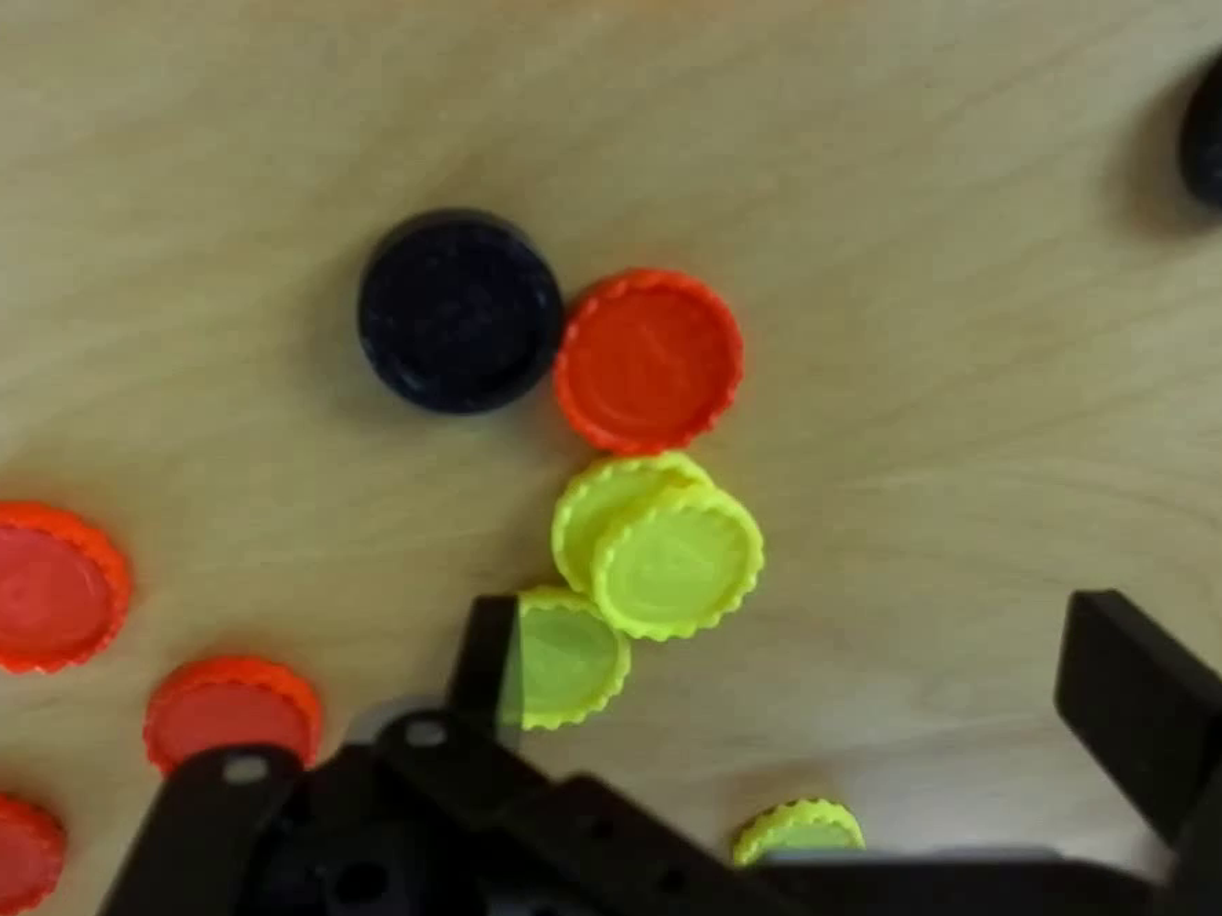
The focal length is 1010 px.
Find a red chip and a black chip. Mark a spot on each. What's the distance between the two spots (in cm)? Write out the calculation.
Red chip: at (232, 700), depth ≈ 19.1 cm
Black chip: at (458, 300), depth ≈ 15.6 cm
Gap across the image ≈ 8.3 cm
Depth gap = 19.1 − 15.6 = 3.5 cm
Straight-line distance = √(gap across the image² + depth gap²) = √(8.3² + 3.5²) = 9.0 cm
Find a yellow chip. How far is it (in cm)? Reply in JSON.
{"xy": [575, 649], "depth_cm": 20.0}
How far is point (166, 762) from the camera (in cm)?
19.5
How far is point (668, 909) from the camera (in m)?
0.08
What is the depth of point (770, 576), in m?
0.21
